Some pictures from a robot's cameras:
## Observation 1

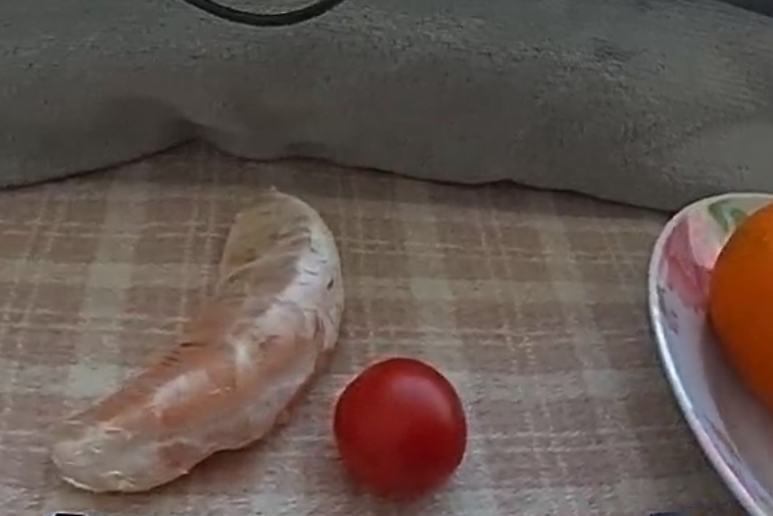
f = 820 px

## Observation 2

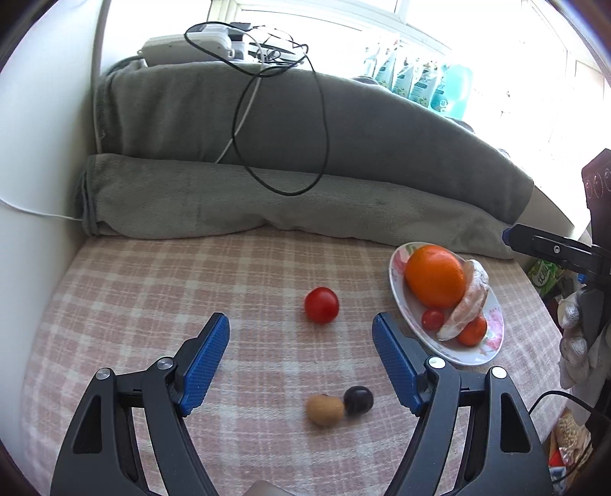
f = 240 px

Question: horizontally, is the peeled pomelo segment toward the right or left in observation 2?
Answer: right

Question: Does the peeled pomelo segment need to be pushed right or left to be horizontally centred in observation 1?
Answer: right

